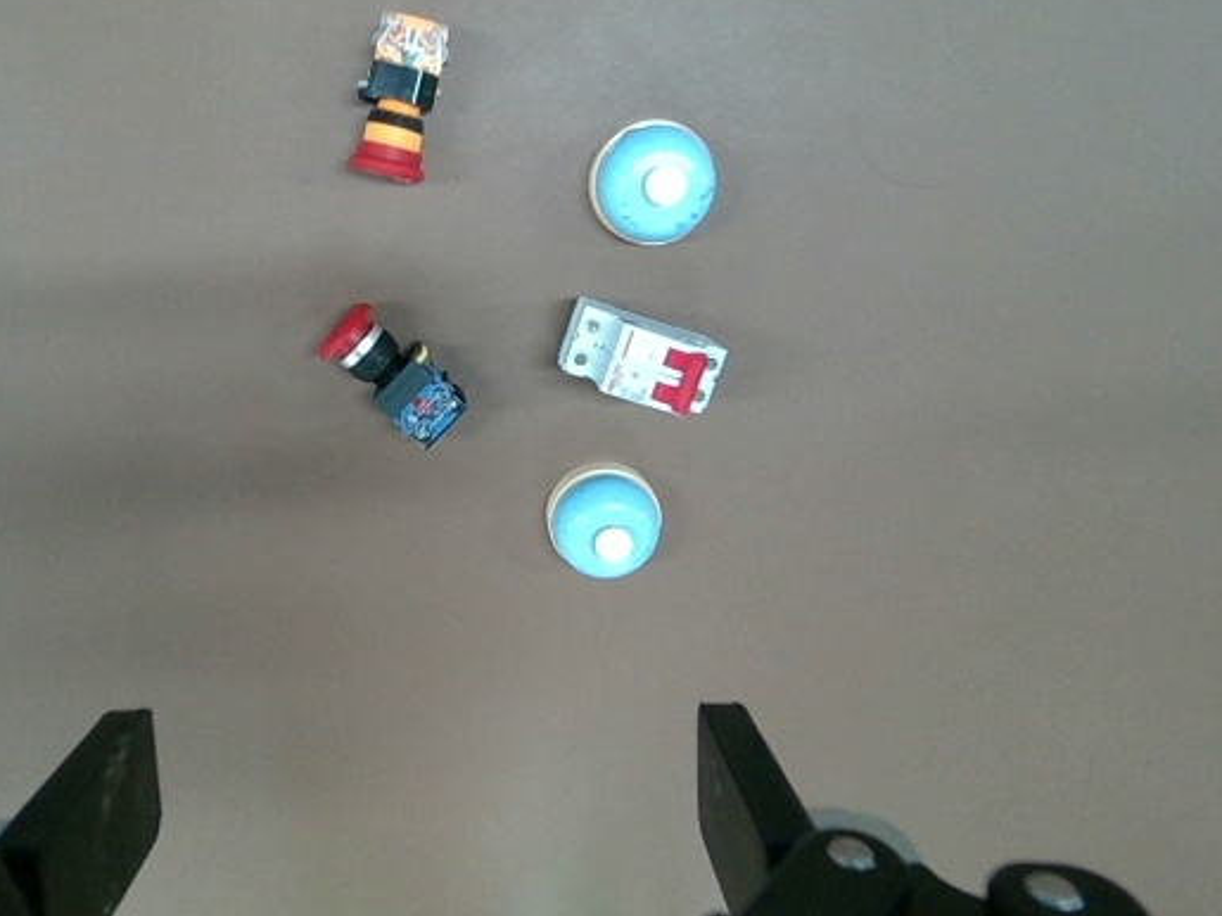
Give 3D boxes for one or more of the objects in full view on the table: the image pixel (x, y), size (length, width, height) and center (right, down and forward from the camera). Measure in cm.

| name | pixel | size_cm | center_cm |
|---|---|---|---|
| small toy figure | [629, 357] | [7.0, 4.0, 7.1] | [1.0, -5.6, 47.3] |
| blue round toy | [651, 183] | [5.9, 5.7, 4.0] | [1.9, -13.9, 46.2] |
| small toy figure | [416, 397] | [7.7, 3.7, 3.2] | [-11.3, -4.7, 47.6] |
| blue round toy | [603, 520] | [5.7, 5.4, 4.2] | [-0.6, 3.5, 51.6] |

